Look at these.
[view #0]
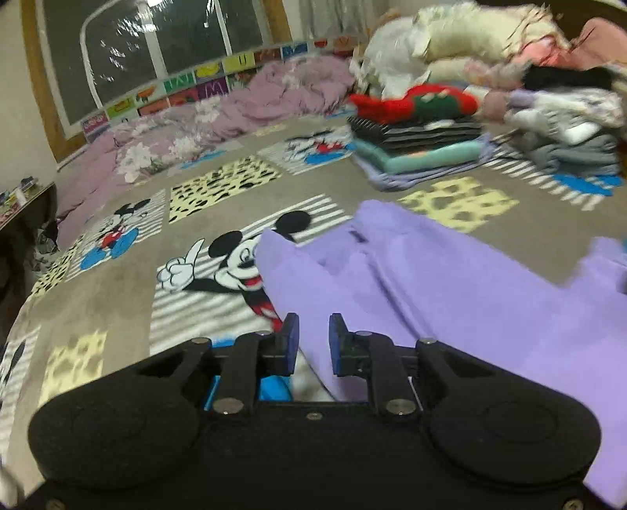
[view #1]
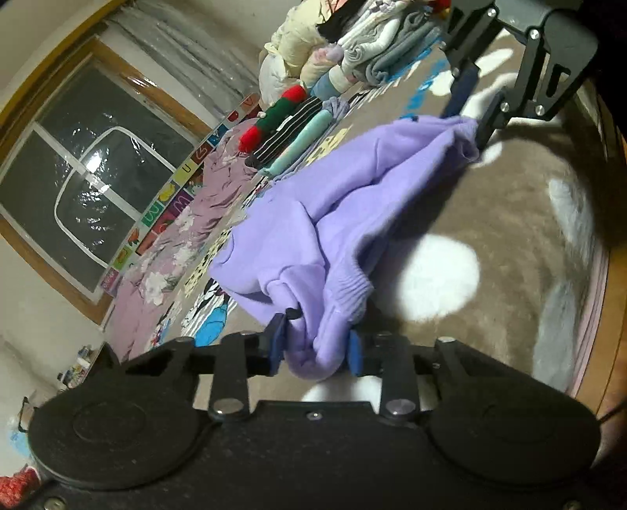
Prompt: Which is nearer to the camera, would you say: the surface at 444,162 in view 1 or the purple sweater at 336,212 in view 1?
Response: The surface at 444,162 in view 1

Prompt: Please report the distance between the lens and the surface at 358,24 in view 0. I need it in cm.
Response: 144.9 cm

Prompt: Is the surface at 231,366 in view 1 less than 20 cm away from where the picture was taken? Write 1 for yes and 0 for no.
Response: 1

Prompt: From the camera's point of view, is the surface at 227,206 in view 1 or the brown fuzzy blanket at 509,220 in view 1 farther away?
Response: The surface at 227,206 in view 1

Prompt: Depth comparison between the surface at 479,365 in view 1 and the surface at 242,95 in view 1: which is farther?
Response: The surface at 242,95 in view 1

